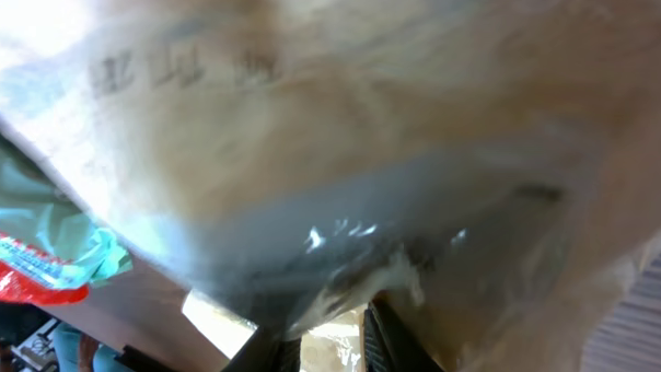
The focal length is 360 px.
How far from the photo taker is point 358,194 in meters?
0.11

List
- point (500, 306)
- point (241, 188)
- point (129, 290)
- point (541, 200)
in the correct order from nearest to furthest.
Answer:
point (541, 200)
point (500, 306)
point (241, 188)
point (129, 290)

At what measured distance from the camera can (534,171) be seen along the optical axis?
3.16 inches

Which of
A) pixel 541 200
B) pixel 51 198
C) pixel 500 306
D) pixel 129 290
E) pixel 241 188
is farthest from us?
pixel 129 290

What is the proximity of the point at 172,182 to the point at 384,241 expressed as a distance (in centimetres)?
9.0

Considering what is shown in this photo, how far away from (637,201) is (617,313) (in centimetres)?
3.5

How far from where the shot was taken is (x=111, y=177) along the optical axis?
6.33 inches

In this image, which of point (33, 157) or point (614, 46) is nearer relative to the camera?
point (614, 46)

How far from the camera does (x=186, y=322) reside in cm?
26.0

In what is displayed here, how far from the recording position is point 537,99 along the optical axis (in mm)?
72

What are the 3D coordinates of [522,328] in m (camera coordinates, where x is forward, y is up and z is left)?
(0.106, -0.043, -0.058)

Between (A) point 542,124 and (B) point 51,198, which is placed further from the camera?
(B) point 51,198

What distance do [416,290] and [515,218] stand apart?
0.04 metres

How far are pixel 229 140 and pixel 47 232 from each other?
4.26 inches

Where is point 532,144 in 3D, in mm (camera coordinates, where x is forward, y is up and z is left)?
(77, 9, -44)

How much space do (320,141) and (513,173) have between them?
5.1cm

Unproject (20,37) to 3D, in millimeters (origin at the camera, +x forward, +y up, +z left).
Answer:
(137, 57, 120)

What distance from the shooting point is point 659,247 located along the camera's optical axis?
7.6cm

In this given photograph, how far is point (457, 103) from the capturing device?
3.14 inches

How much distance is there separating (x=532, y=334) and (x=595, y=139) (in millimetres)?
65

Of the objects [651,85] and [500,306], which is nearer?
[651,85]

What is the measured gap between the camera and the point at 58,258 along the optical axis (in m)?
0.16

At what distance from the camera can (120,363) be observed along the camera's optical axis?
0.41 m
